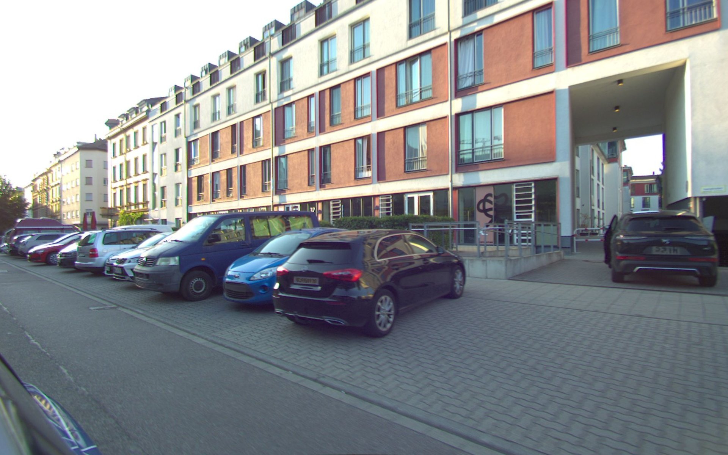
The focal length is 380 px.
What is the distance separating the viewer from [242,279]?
6886 mm

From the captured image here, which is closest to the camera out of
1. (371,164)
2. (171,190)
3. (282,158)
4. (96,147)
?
(371,164)

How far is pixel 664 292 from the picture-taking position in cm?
736

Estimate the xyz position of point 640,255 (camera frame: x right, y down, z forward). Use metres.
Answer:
(5.88, 0.60, 7.88)

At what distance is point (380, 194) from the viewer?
69.3ft

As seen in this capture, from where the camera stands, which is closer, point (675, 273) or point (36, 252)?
point (675, 273)

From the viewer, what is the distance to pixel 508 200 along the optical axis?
1645cm

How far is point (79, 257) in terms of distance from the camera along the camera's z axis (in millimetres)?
13192

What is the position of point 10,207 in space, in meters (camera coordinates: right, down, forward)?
(-53.62, -2.87, 58.24)

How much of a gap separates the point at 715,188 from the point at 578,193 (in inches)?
1108

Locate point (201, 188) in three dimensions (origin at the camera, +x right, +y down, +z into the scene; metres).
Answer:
(-15.06, -3.49, 36.19)

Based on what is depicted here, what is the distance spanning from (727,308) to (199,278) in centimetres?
968

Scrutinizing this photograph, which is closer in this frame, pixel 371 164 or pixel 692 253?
pixel 692 253

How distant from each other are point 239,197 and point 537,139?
75.8 ft

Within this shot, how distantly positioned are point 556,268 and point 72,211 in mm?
82438

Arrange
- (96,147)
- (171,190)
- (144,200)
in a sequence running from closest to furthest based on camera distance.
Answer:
(171,190) → (144,200) → (96,147)

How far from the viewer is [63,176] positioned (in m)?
75.3

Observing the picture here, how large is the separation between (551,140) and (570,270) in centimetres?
650

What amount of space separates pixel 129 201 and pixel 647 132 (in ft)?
180

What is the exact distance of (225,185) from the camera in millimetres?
32708

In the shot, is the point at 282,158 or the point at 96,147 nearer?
the point at 282,158

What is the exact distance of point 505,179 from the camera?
1642 centimetres

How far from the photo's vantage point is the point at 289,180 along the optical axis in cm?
2667
